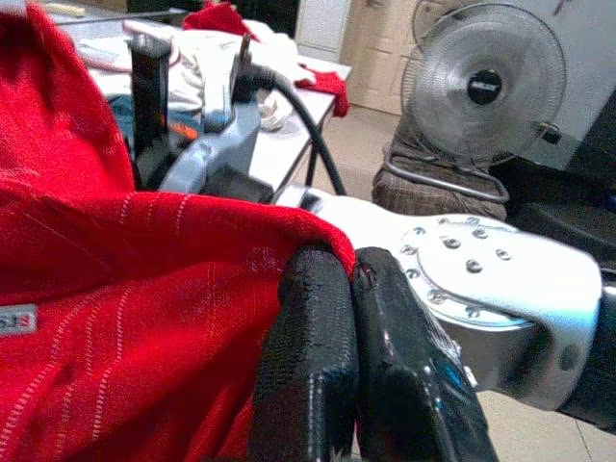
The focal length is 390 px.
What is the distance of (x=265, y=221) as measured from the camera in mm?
90

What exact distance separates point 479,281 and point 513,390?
0.164 ft

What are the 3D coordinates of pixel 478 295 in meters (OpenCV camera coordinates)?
(0.055, 0.021, 0.128)

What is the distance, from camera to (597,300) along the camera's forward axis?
126mm

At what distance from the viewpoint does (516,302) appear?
12.7 cm

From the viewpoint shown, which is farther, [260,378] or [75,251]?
[75,251]

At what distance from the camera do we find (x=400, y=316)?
0.218 ft

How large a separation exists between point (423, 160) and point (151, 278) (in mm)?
983

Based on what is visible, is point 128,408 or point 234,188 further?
point 234,188

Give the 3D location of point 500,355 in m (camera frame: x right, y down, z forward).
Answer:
(0.065, 0.042, 0.135)

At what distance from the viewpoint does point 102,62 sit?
1.846ft

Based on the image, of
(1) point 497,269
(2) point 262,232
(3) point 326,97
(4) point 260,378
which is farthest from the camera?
(3) point 326,97

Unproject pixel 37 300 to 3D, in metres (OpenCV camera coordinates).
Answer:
(-0.083, 0.021, 0.119)

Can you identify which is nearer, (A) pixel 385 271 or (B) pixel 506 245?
(A) pixel 385 271

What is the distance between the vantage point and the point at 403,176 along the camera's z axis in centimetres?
97.5

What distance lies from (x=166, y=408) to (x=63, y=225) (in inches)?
2.31

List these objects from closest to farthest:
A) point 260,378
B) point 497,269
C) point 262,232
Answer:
point 260,378
point 262,232
point 497,269

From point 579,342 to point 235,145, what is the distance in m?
0.144

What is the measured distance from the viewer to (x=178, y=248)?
0.343ft

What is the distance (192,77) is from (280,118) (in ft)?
0.472

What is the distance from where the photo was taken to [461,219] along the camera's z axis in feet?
0.500

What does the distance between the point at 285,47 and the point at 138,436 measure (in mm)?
804

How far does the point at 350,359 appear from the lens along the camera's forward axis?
6.0 centimetres
